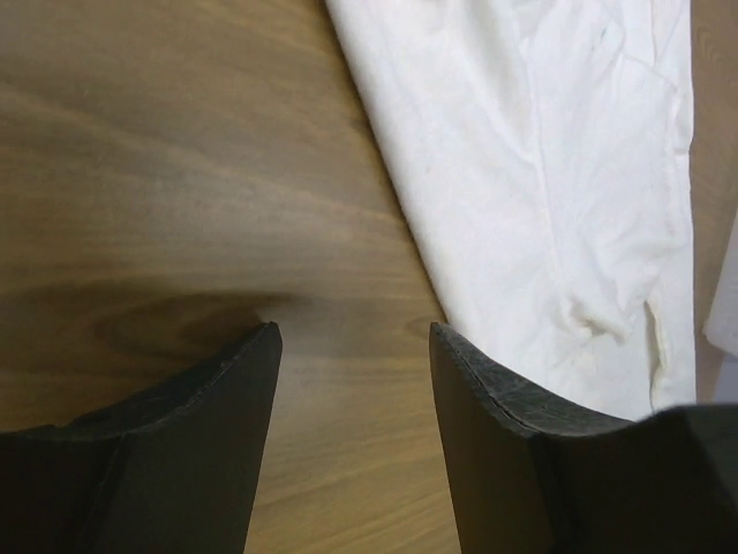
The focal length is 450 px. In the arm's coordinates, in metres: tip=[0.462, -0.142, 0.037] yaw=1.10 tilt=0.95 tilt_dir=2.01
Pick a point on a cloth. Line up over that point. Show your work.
Cloth: pixel (532, 120)
Going straight down, the gripper lands at: (318, 319)
Offset right in the image ≈ 0.112 m
Offset up in the image ≈ 0.080 m
Image right, in the arm's axes = (cos(yaw), sin(yaw)) = (cos(1.10), sin(1.10)) = (0.454, 0.891)
Image up, in the arm's axes = (-sin(yaw), cos(yaw)) = (-0.891, 0.454)
Move = offset right · image right + offset up · image up = 0.112 · (0.454, 0.891) + 0.080 · (-0.891, 0.454) = (-0.020, 0.136) m
New position = tip + move = (0.462, -0.142) + (-0.020, 0.136) = (0.442, -0.006) m
Distance to move = √((-0.020)² + 0.136²) = 0.137 m
Lined up already (within 0.02 m)? 0.137 ≥ 0.02, so no
